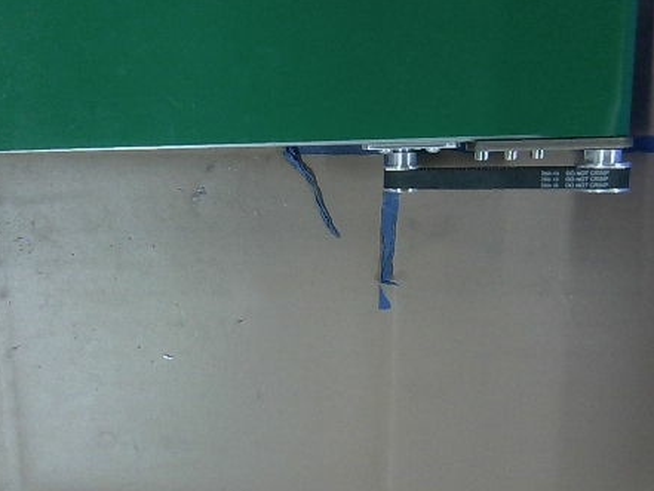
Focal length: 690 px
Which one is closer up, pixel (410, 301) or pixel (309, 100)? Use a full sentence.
When pixel (410, 301) and pixel (309, 100) are compared by distance to the camera, the closer is pixel (309, 100).
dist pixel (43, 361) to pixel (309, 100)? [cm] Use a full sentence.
The direct distance between pixel (43, 361) and pixel (309, 100) works out to 24.7 centimetres.
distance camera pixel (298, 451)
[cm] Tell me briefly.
Pixel (298, 451) has a depth from the camera of 45.1 centimetres.
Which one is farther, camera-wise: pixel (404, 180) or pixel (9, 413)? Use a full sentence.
Depth comparison of pixel (404, 180) and pixel (9, 413): the farther is pixel (9, 413).
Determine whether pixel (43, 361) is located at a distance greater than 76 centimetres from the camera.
Nope.
